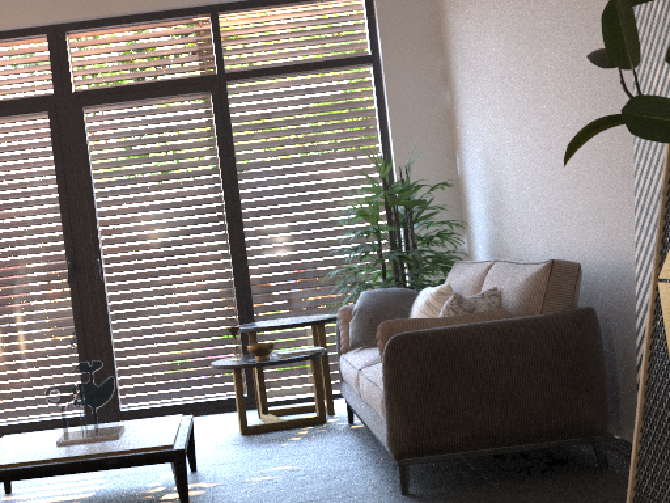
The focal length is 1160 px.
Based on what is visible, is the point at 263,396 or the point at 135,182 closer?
the point at 263,396

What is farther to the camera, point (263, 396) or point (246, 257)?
point (246, 257)

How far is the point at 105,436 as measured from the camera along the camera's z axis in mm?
5340

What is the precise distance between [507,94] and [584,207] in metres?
1.37

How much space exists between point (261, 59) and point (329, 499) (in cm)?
423

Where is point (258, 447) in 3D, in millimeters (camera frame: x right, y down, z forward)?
(-437, 1119, 6582)

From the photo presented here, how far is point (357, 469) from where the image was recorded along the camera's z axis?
5616 millimetres

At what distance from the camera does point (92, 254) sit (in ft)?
27.0

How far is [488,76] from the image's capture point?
23.4 feet

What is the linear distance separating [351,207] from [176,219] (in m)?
1.27

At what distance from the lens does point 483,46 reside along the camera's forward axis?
7.19 m

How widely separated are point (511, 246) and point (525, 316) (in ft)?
6.48

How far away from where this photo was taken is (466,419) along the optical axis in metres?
4.93

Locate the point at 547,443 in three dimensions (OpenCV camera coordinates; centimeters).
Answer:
(89, 81, 500)

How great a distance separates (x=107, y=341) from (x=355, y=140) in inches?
90.5

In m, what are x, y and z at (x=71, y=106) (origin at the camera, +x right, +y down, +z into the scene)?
(-1.89, -1.04, 8.21)

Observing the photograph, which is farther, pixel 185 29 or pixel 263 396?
pixel 185 29

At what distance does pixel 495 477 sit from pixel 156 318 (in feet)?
12.5

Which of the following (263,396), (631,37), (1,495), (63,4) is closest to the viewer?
(631,37)

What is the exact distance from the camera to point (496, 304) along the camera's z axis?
541 cm

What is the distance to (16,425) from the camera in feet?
26.7

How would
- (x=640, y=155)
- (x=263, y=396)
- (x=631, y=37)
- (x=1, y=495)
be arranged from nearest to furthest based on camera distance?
(x=631, y=37) < (x=640, y=155) < (x=1, y=495) < (x=263, y=396)

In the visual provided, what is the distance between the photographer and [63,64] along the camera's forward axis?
323 inches
